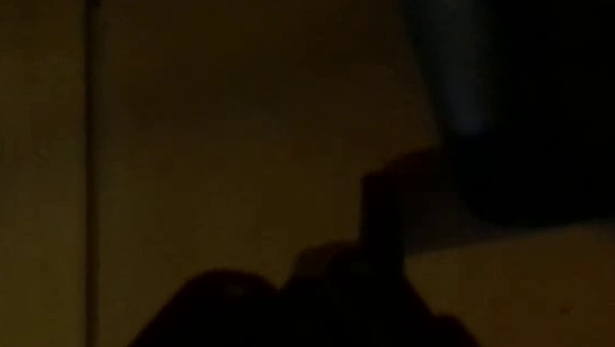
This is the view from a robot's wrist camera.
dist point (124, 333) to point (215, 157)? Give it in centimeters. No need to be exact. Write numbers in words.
four centimetres

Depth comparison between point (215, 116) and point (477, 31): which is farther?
point (215, 116)

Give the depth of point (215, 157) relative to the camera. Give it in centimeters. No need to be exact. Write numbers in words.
seventeen centimetres

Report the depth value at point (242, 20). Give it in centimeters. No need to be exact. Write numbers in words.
sixteen centimetres

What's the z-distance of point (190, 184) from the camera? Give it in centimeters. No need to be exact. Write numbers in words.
seventeen centimetres

